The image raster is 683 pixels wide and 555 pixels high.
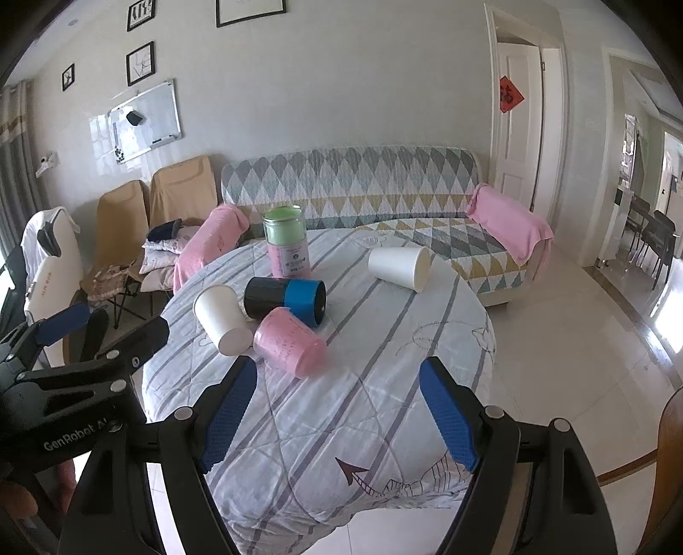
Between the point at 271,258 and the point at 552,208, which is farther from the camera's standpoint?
the point at 552,208

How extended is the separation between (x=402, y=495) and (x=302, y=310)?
0.262 meters

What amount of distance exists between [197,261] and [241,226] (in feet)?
1.650

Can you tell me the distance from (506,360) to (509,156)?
2.114 m

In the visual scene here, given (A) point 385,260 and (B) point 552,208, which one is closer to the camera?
(A) point 385,260

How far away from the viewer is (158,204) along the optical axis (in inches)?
53.31

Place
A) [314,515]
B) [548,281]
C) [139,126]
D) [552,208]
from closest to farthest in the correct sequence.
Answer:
[314,515], [139,126], [548,281], [552,208]

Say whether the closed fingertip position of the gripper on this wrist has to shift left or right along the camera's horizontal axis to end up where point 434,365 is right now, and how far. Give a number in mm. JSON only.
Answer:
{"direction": "right", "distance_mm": 41}

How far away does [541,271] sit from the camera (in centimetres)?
111.8

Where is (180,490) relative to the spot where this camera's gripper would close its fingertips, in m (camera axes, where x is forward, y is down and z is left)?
(-0.087, 0.012, 0.039)

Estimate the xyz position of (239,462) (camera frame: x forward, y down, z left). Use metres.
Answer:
(0.216, 0.176, 0.100)

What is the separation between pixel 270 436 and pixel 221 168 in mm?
1614

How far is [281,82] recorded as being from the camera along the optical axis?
114.1cm

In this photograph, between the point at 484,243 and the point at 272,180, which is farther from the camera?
the point at 272,180

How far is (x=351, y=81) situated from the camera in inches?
46.78

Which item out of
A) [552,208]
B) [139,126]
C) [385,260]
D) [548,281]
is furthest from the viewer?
[552,208]

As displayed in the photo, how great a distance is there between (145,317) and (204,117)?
1.360 m

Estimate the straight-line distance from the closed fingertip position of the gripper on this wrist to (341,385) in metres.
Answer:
0.175

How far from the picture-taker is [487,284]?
1103 millimetres

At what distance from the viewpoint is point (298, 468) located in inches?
8.40

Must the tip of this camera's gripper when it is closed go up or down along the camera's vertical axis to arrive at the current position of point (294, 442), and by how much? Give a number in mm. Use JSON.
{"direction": "down", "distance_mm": 118}

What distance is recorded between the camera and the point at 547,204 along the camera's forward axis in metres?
1.812

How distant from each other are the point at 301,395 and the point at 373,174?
1.347 metres

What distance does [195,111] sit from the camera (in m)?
1.142

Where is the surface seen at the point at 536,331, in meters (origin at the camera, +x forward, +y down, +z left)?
(1.160, 0.222, -1.125)

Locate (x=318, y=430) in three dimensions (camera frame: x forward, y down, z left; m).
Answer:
(0.246, 0.144, 0.019)

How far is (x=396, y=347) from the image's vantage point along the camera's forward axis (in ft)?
1.073
